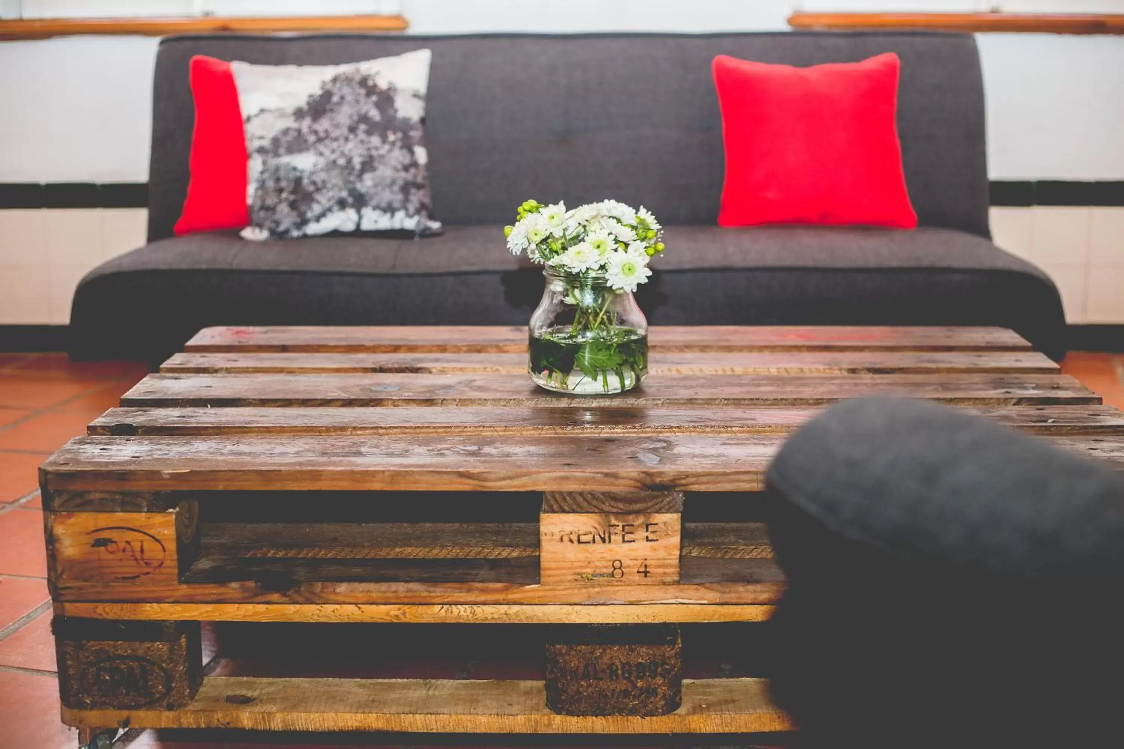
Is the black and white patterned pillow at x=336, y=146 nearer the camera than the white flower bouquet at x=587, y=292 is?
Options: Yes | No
No
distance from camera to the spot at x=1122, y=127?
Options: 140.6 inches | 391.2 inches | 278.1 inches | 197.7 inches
140.6 inches
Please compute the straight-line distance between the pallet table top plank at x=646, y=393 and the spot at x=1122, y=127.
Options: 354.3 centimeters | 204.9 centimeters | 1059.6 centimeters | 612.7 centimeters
204.9 centimeters
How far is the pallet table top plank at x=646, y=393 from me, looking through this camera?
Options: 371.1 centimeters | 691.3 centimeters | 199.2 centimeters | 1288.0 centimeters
199.2 centimeters
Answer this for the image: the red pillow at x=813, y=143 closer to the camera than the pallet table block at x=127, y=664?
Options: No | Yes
No
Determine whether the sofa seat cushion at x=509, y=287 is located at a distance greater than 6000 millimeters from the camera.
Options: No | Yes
No
